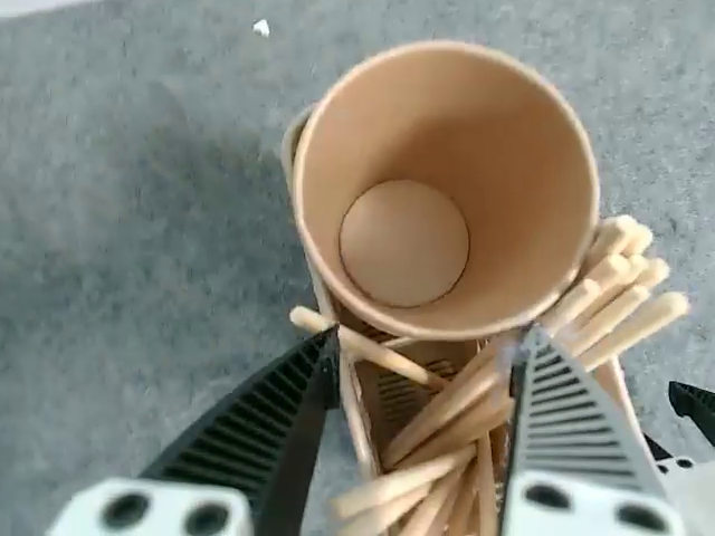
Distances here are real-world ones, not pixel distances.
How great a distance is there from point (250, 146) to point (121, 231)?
0.089 meters

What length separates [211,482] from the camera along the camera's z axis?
8.3 centimetres

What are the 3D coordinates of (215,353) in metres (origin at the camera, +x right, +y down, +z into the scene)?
(-0.077, 0.048, 0.278)

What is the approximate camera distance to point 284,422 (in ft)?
0.329

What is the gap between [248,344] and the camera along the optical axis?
0.918 feet

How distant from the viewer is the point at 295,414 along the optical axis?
4.04 inches

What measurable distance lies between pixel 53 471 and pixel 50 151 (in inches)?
7.02

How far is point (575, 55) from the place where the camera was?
328mm

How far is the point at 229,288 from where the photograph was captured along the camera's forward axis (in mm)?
285

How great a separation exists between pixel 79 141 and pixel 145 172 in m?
0.043

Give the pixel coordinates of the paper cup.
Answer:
(447, 191)

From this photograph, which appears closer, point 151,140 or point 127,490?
point 127,490

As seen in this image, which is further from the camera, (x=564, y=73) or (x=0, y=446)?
(x=564, y=73)

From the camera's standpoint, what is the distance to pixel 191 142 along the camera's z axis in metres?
0.301

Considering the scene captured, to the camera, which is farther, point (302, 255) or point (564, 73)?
point (564, 73)

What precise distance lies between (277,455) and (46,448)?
0.775ft

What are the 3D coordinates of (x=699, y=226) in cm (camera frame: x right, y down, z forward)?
(21.0, -2.5, 30.8)

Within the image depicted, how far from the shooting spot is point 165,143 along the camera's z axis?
0.300m
